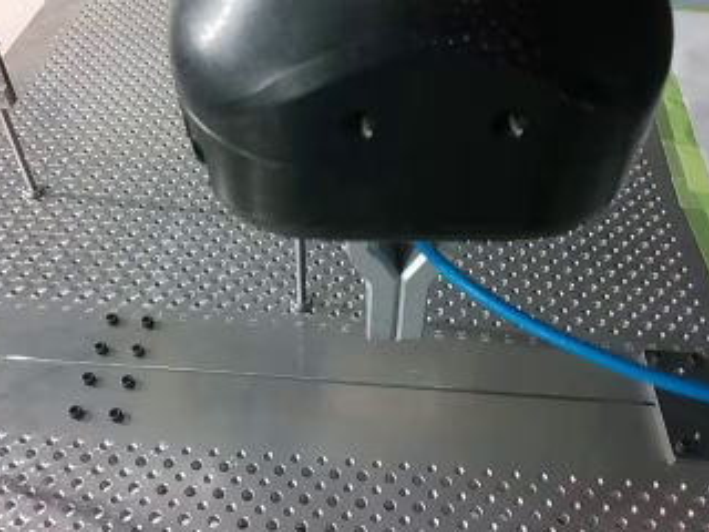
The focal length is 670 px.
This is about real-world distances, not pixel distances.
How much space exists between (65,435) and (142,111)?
0.42 m

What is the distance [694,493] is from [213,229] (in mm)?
459

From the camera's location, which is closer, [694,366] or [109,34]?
[694,366]

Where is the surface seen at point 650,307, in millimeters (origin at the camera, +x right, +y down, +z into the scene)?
(263, 37, 606)

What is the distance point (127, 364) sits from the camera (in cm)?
53.9

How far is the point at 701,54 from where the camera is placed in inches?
36.27

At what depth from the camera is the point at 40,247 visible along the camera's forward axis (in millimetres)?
624

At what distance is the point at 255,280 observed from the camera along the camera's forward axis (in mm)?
608

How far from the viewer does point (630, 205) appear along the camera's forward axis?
2.302ft

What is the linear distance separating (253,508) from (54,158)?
453 mm

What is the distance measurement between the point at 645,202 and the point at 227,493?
0.51 meters

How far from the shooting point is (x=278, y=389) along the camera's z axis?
53.0cm

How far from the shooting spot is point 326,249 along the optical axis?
64.0cm

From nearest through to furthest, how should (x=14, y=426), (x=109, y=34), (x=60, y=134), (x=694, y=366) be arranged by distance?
(x=14, y=426) → (x=694, y=366) → (x=60, y=134) → (x=109, y=34)

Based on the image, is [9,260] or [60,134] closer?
[9,260]

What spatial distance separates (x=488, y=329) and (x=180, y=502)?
0.28 meters

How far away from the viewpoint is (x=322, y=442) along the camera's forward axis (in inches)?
19.64

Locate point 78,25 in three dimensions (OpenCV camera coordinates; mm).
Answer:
(-369, -321, 906)

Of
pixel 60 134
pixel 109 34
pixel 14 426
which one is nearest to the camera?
pixel 14 426

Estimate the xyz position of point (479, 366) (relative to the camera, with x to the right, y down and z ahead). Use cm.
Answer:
(10.3, 8.3, 55.3)

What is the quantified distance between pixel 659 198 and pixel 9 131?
2.106ft

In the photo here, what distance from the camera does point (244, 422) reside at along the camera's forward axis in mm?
508
